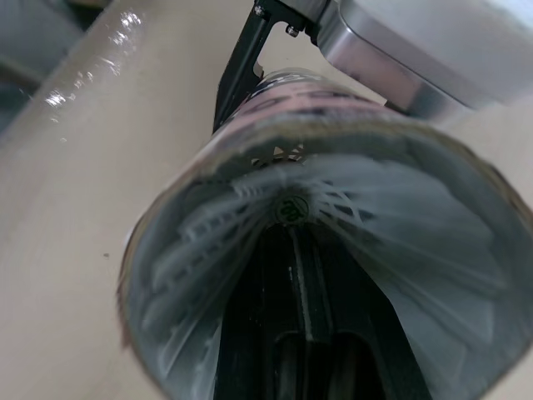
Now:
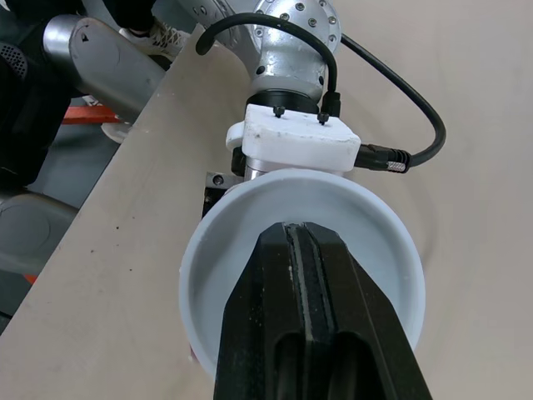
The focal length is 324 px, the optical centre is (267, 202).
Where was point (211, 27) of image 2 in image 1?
moved
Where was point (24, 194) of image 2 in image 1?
out of view
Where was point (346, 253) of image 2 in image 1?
on the gripper
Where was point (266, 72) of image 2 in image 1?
moved
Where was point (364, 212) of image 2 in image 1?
moved
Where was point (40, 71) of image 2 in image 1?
out of view
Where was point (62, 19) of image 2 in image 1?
out of view
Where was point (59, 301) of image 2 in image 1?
out of view
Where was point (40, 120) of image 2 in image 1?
out of view
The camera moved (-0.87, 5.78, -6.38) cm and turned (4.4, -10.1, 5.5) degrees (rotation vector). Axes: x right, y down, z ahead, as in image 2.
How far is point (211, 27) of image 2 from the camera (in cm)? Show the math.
In image 1: it moved, so can't triangulate
Estimated depth ≈ 18.5 cm
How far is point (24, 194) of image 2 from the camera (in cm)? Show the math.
In image 1: out of view, so can't triangulate
Estimated depth ≈ 37.0 cm
